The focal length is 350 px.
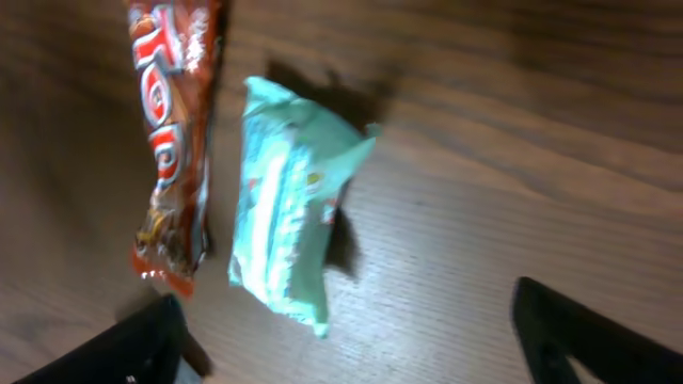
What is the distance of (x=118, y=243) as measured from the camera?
246 mm

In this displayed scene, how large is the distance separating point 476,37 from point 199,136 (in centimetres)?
15.2

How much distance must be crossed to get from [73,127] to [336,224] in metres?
0.192

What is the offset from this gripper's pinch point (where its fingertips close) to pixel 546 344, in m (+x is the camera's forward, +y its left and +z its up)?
(-0.013, -0.050, -0.002)

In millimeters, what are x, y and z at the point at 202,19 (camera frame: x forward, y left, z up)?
(170, 67, 85)

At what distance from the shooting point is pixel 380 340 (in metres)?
0.210

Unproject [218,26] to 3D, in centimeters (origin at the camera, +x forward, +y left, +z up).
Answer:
(17.9, 6.3, 8.6)

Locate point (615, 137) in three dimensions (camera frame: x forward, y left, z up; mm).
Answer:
(153, -124, 24)

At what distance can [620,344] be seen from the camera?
60mm

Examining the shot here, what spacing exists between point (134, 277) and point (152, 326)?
0.201 m

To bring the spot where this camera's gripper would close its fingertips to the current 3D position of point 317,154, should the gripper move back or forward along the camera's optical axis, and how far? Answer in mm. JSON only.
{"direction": "forward", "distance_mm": 52}

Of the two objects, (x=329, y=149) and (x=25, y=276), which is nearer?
(x=329, y=149)

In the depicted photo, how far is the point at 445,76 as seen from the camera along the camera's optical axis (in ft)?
0.542

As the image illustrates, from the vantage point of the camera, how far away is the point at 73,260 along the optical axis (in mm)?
263

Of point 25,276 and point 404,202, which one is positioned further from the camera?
point 25,276

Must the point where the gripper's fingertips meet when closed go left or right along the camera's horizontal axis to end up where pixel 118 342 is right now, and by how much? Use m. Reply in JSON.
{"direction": "left", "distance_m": 0.045}

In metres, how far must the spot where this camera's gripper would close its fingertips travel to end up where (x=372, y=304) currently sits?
0.117

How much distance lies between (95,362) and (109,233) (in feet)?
0.716

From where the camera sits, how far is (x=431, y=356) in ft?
0.666

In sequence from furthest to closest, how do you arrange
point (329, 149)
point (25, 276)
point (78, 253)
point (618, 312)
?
point (25, 276)
point (78, 253)
point (618, 312)
point (329, 149)

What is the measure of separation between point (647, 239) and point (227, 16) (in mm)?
236

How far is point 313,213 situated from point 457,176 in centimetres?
7.6

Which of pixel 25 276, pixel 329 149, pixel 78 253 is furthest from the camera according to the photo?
pixel 25 276

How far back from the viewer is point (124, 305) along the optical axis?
260 millimetres

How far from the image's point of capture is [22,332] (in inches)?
11.88

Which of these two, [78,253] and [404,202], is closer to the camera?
[404,202]

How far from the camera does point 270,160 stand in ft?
0.516
